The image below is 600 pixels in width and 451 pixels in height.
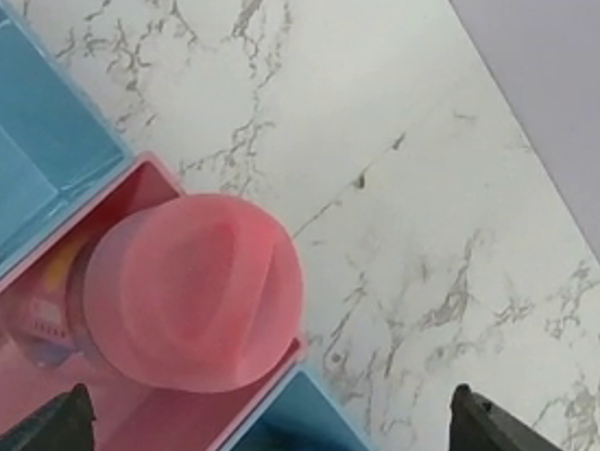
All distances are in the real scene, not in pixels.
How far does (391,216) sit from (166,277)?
0.201 meters

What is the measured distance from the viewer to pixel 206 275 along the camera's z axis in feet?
0.558

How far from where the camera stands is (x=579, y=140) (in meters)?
0.385

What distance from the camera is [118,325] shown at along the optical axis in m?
0.173

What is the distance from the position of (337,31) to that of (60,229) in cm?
17.6

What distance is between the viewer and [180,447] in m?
0.240

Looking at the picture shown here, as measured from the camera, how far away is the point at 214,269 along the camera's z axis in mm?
170

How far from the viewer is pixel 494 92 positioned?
0.396m

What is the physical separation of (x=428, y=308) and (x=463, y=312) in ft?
0.065

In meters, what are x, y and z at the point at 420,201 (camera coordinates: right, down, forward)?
(0.051, -0.010, 0.369)

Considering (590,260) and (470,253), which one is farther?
(590,260)

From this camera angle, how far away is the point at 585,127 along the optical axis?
0.378m

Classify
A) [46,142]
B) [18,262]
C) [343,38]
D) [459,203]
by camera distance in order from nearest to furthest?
[18,262]
[46,142]
[343,38]
[459,203]

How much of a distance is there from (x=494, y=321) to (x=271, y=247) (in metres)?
0.235

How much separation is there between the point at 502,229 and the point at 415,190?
0.052m

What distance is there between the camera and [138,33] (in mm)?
310

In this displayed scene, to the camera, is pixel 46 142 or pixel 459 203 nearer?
pixel 46 142

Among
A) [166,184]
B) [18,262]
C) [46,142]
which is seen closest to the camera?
[18,262]

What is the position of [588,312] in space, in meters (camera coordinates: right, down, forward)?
(0.140, 0.043, 0.416)

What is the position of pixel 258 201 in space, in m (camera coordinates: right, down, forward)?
(-0.016, -0.009, 0.329)

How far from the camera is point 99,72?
0.301m

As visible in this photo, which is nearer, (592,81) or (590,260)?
(592,81)

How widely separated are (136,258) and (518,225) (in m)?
0.262
